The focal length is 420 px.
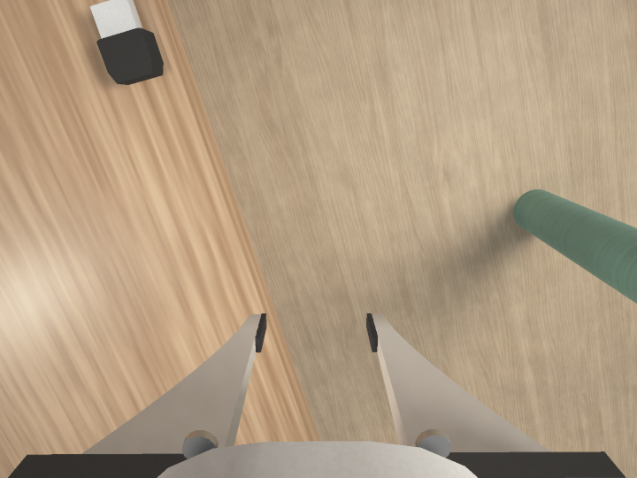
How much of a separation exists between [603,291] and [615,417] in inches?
13.89

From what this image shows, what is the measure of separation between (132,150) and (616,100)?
36.93 inches

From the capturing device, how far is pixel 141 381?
0.29 m

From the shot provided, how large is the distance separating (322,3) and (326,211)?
40.7 cm

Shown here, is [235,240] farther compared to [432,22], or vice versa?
[432,22]

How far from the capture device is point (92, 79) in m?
0.24

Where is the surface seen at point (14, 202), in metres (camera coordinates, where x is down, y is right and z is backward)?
(-0.023, -0.186, -0.260)

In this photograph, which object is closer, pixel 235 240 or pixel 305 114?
pixel 235 240

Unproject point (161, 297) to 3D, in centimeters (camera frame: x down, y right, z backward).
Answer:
(3.8, -10.2, -27.5)

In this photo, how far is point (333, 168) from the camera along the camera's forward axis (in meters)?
0.90

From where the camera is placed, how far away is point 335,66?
2.752 ft

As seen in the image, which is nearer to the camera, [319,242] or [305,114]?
[305,114]

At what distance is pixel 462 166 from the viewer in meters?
0.89

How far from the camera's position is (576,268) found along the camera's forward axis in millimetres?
943

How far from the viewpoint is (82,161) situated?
0.821ft

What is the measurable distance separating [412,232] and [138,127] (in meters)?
0.76

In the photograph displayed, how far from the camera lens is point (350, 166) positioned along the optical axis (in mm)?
897

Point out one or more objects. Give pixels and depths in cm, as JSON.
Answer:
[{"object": "plug", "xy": [126, 42], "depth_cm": 21.3}]
